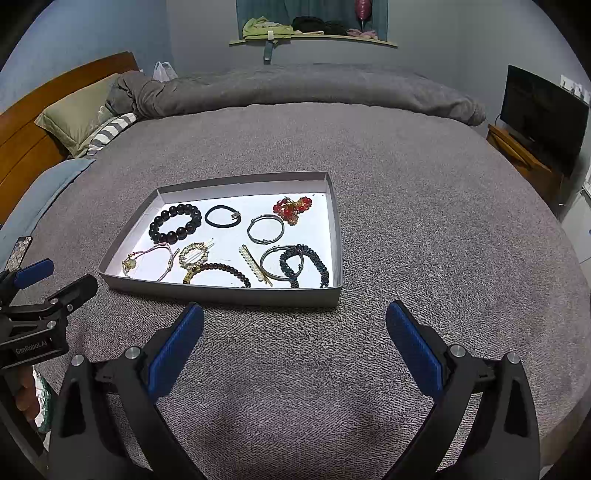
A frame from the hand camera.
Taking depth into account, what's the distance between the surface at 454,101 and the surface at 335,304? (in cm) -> 93.1 centimeters
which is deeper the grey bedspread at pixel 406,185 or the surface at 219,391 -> the grey bedspread at pixel 406,185
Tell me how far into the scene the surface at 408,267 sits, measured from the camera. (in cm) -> 22.2 centimeters
